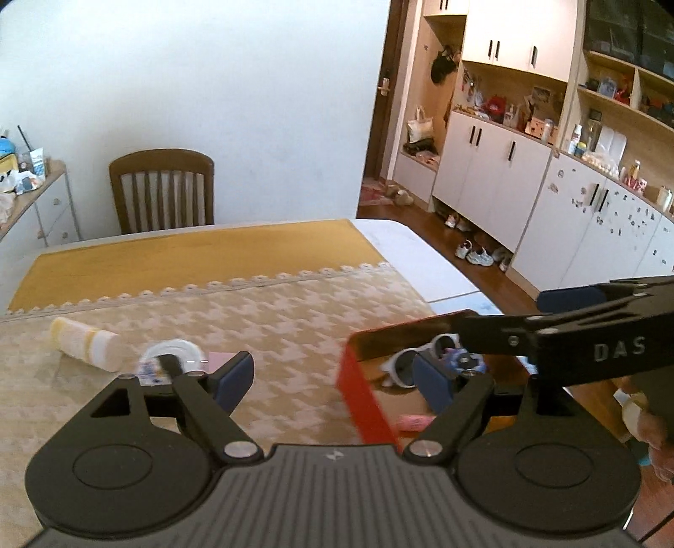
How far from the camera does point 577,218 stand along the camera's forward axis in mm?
1417

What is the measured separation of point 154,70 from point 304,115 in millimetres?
614

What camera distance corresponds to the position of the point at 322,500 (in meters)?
0.043

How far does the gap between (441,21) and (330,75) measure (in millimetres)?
2088

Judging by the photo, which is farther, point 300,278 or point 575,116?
point 575,116

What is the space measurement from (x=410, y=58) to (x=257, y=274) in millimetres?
2914

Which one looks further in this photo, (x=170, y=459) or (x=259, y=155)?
(x=259, y=155)

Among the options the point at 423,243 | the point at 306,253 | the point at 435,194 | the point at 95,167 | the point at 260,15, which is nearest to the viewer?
the point at 306,253

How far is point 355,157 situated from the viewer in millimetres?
1322

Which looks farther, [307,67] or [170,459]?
[307,67]

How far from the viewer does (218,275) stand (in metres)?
0.454

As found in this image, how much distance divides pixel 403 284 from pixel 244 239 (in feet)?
0.936

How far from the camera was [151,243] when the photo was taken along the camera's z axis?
49.6 cm

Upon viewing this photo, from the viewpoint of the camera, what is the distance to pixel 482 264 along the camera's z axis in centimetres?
207.4

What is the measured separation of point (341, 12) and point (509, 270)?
1887 mm

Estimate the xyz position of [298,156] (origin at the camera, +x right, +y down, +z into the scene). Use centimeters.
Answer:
(-14.4, -51.1, 121.9)

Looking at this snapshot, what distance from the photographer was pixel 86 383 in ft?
0.862

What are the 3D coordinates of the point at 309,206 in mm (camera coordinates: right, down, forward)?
(-107, -335, 1381)

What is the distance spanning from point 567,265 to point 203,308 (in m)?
1.961

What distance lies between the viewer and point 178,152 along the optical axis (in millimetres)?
919

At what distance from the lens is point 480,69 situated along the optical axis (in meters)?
1.925

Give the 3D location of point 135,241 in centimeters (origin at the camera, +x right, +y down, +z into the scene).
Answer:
(-36.7, -7.3, 49.7)

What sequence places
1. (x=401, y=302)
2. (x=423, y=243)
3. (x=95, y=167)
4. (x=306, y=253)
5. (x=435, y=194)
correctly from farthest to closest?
(x=435, y=194), (x=95, y=167), (x=423, y=243), (x=306, y=253), (x=401, y=302)
